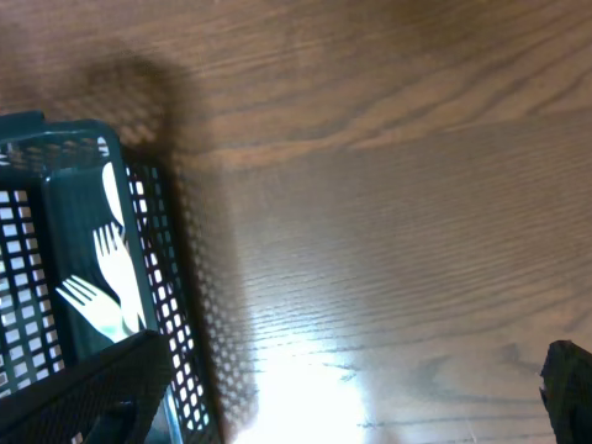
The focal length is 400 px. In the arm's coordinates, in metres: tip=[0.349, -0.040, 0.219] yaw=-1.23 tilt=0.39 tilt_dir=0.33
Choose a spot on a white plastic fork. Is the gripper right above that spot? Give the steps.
White plastic fork: pixel (89, 300)
Where the gripper would land: (353, 252)
Gap right in the image ≈ -0.209 m
Gap up in the image ≈ -0.037 m
Image right, in the arm's axes = (cos(yaw), sin(yaw)) = (cos(-1.23), sin(-1.23)) = (0.334, -0.942)
Image up, in the arm's axes = (-sin(yaw), cos(yaw)) = (0.942, 0.334)
Move = gap right × image right + gap up × image up = -0.209 × (0.334, -0.942) + (-0.037) × (0.942, 0.334) = (-0.105, 0.185) m
Goal = tip + move = (0.349, -0.040) + (-0.105, 0.185) = (0.244, 0.145) m
Distance to move = √((-0.105)² + 0.185²) = 0.213 m
Lined up (within 0.02 m)? 0.213 ≥ 0.02, so no
